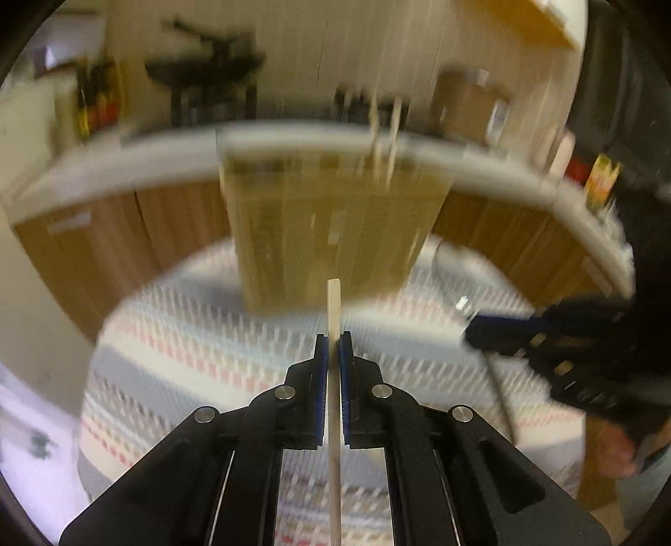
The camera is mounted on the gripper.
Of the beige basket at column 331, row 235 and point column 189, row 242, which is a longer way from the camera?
point column 189, row 242

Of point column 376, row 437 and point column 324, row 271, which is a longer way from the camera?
point column 324, row 271

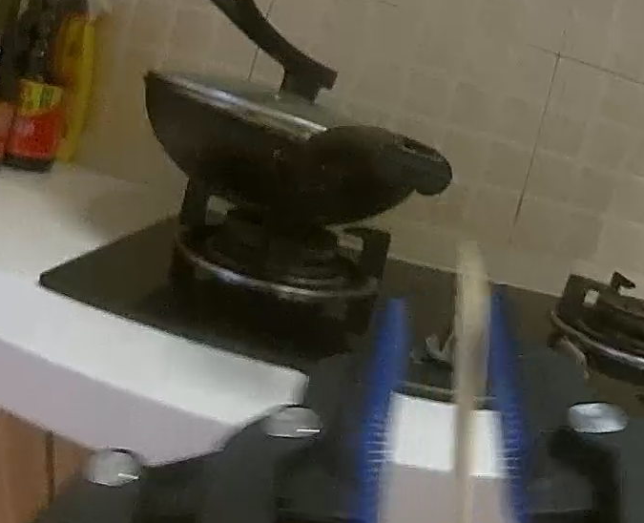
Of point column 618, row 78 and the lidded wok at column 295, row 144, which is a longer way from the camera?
point column 618, row 78

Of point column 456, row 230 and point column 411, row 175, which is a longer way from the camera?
point column 456, row 230

